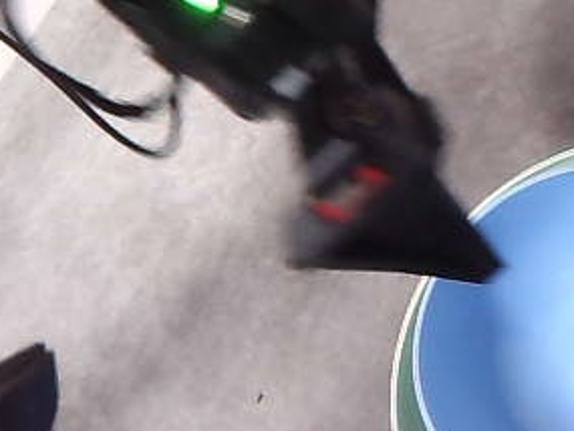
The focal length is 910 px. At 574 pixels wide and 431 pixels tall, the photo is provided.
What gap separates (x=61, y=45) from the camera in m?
0.820

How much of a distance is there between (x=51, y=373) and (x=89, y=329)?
48.5cm

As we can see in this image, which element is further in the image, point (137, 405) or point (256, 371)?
point (137, 405)

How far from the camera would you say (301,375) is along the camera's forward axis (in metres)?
0.476

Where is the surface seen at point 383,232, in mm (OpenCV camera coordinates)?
(32, 6, 298)

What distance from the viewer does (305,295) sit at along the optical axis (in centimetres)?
50.0

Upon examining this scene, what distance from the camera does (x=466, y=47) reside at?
1.669 feet

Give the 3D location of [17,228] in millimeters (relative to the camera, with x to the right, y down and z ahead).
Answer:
(-202, 9, 719)

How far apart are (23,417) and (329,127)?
0.177 m

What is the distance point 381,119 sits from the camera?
0.914 feet

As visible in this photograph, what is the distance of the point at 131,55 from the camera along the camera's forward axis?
0.739m

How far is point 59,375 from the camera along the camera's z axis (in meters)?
0.602

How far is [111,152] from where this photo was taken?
690mm

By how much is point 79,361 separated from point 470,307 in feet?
0.992

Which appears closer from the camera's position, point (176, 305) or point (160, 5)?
point (160, 5)

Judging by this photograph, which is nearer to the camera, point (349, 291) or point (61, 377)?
point (349, 291)

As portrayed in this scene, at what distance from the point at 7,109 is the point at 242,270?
37.9 cm

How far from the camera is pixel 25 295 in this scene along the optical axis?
670 mm

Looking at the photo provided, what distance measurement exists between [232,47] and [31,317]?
0.427 meters

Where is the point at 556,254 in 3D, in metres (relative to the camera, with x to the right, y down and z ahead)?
(0.116, 0.017, 0.384)

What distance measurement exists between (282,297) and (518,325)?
0.519 ft

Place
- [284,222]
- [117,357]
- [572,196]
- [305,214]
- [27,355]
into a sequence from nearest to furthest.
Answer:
[27,355] → [305,214] → [572,196] → [284,222] → [117,357]

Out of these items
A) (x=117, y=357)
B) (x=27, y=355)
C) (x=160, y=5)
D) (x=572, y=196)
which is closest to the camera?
(x=27, y=355)
